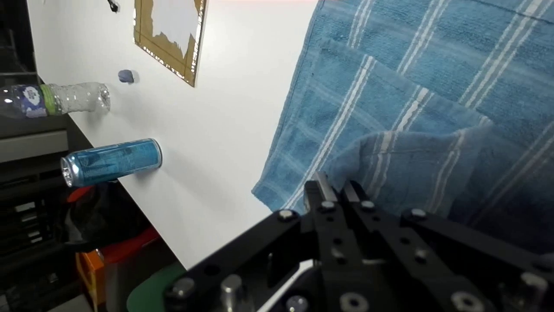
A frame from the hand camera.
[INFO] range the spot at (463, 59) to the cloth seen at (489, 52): 1.6 cm
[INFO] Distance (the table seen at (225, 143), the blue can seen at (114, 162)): 24.0 cm
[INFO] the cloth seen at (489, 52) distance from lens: 22.0 cm
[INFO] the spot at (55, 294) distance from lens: 437.0 cm
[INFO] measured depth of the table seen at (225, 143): 46.2 cm
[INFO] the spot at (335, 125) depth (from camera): 31.7 cm
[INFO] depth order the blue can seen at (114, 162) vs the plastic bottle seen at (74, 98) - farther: the plastic bottle
